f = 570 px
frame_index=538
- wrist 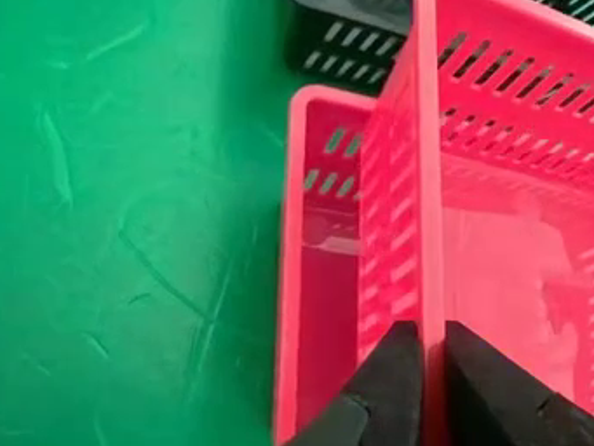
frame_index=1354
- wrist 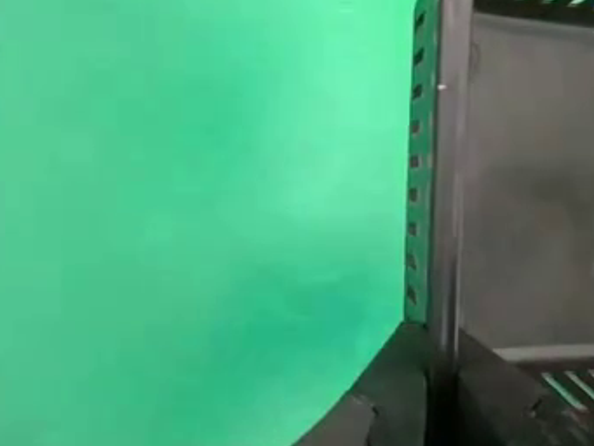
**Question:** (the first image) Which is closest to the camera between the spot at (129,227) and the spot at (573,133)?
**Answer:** the spot at (573,133)

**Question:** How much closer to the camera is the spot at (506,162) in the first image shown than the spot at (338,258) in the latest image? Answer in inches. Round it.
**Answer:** 5 in

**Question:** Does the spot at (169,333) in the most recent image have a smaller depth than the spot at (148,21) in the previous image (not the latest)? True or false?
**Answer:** false

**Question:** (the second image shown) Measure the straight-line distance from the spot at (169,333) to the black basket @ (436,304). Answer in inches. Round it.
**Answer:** 8 in

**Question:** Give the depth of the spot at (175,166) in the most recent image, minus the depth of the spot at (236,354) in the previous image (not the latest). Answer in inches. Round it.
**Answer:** 4 in

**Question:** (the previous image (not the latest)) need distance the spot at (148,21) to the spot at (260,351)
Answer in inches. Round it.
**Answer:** 5 in

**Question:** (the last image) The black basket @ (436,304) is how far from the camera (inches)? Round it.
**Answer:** 3 in

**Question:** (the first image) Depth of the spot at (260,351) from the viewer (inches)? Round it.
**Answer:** 7 in

